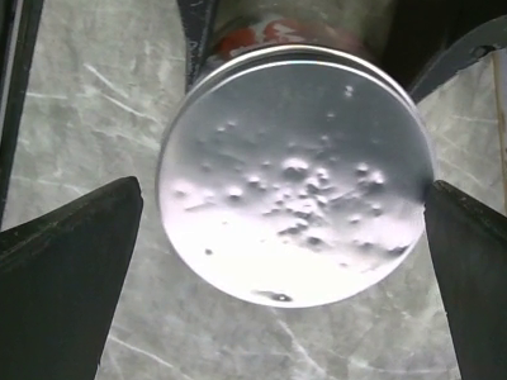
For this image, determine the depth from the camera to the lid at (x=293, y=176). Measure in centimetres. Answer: ~14.4 cm
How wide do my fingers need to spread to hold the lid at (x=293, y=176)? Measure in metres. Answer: ~0.079 m
